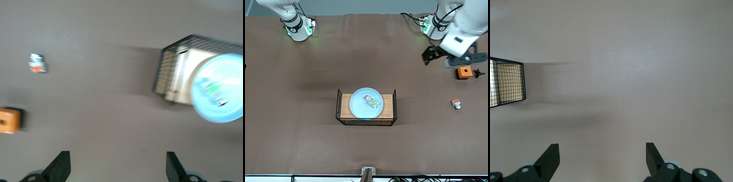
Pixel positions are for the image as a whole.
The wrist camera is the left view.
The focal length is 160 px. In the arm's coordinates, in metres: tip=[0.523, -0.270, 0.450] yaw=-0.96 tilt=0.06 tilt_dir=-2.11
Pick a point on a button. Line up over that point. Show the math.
Button: pixel (215, 91)
Where the gripper would land: (122, 98)
Offset right in the image: about 0.255 m
Offset up in the image: about 0.036 m
Image right, in the arm's axes = (cos(yaw), sin(yaw)) = (cos(-0.96), sin(-0.96)) = (0.574, -0.819)
Image up, in the arm's axes = (-sin(yaw), cos(yaw)) = (0.819, 0.574)
Move = offset right * image right + offset up * image up = 0.255 * (0.574, -0.819) + 0.036 * (0.819, 0.574) = (0.176, -0.188) m
Target = tip + move = (0.523, -0.270) + (0.176, -0.188) = (0.699, -0.458) m
Distance to move = sqrt(0.176^2 + (-0.188)^2) = 0.258 m
Lined up before moving (within 0.02 m)? 0.258 >= 0.02, so no
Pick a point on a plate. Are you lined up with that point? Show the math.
Plate: pixel (238, 72)
Where the gripper would land: (122, 98)
Offset right in the image: about 0.313 m
Offset up in the image: about 0.087 m
Image right, in the arm's axes = (cos(yaw), sin(yaw)) = (cos(-0.96), sin(-0.96)) = (0.574, -0.819)
Image up, in the arm's axes = (-sin(yaw), cos(yaw)) = (0.819, 0.574)
Move = offset right * image right + offset up * image up = 0.313 * (0.574, -0.819) + 0.087 * (0.819, 0.574) = (0.251, -0.206) m
Target = tip + move = (0.523, -0.270) + (0.251, -0.206) = (0.774, -0.476) m
Distance to move = sqrt(0.251^2 + (-0.206)^2) = 0.325 m
Lined up (within 0.02 m)? 0.325 >= 0.02, so no
